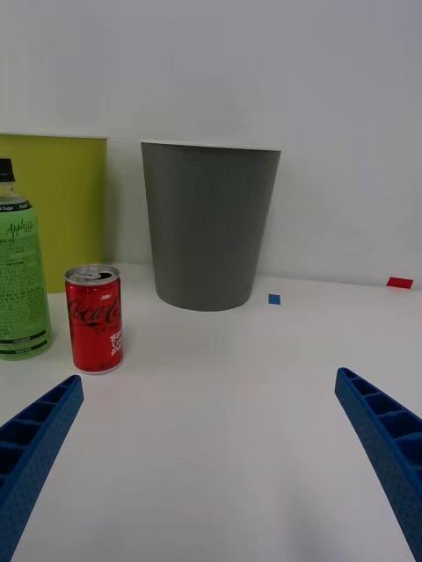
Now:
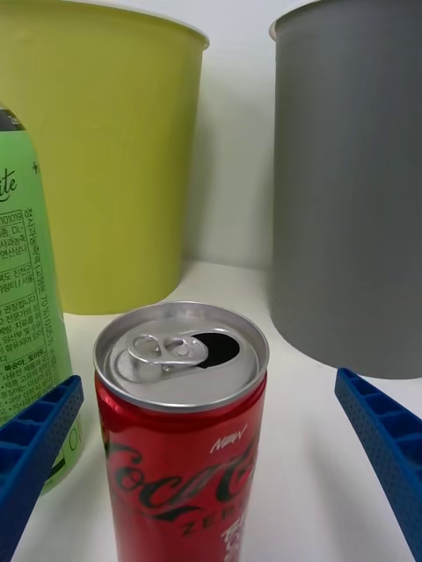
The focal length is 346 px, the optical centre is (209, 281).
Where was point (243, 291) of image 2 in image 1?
[142, 278]
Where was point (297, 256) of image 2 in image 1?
[160, 252]
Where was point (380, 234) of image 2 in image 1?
[190, 238]
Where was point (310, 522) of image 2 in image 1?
[154, 355]
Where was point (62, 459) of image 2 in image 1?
[46, 340]
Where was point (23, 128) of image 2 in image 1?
[32, 205]
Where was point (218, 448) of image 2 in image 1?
[103, 299]
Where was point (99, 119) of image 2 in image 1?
[51, 184]
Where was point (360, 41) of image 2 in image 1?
[167, 160]
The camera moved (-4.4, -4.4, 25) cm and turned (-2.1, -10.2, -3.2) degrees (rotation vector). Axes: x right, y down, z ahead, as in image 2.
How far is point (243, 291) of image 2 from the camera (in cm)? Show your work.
Match in image 1: (142, 278)
Lens distortion: small
Without the rotation = (142, 278) rotated by (2.1, 10.2, 3.2) degrees = (205, 263)
Parallax in x = 205 - 243 = -38 px
Pixels from centre = 205 - 209 = -4 px
Depth = (focal length * move right - pixels from centre * move ahead) / parallax = (346 * (-4.4) - (-4) * 25) / (-38) = (-1522.4 - (-100)) / (-38) = -1422.4 / (-38) = 37.4 cm
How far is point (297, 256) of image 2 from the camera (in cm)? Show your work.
Match in image 1: (160, 252)
Lens distortion: small
Without the rotation = (160, 252) rotated by (2.1, 10.2, 3.2) degrees = (224, 239)
Parallax in x = 224 - 297 = -73 px
Pixels from centre = 224 - 209 = 15 px
Depth = (focal length * move right - pixels from centre * move ahead) / parallax = (346 * (-4.4) - 15 * 25) / (-73) = (-1522.4 - 375) / (-73) = -1897.4 / (-73) = 26.0 cm
